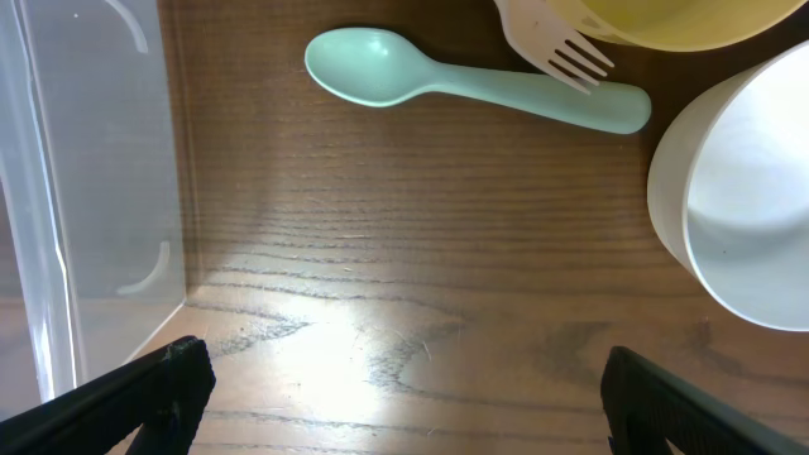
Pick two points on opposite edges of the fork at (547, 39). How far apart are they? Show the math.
Actual size ~ 2.3 cm
Edge pixels: (529, 61), (564, 22)
Size in the image = sqrt((564 - 529)**2 + (61 - 22)**2) = 52 px
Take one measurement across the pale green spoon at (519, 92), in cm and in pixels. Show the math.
Actual size ~ 16.1 cm
Edge pixels: (305, 56), (650, 114)
Size in the image = sqrt((650 - 305)**2 + (114 - 56)**2) = 350 px
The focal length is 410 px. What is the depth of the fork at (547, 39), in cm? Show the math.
Distance from the camera = focal length * actual size / size in the image = 410 * 2.3 / 52 = 18.1 cm
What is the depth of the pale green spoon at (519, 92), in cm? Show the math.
Distance from the camera = focal length * actual size / size in the image = 410 * 16.1 / 350 = 18.9 cm
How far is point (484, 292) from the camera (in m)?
0.217
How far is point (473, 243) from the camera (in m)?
0.211
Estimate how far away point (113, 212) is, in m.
0.204
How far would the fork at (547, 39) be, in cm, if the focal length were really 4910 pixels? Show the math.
Distance from the camera = focal length * actual size / size in the image = 4910 * 2.3 / 52 = 217.2 cm
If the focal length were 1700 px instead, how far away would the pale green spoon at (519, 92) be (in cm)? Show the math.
Distance from the camera = focal length * actual size / size in the image = 1700 * 16.1 / 350 = 78.2 cm
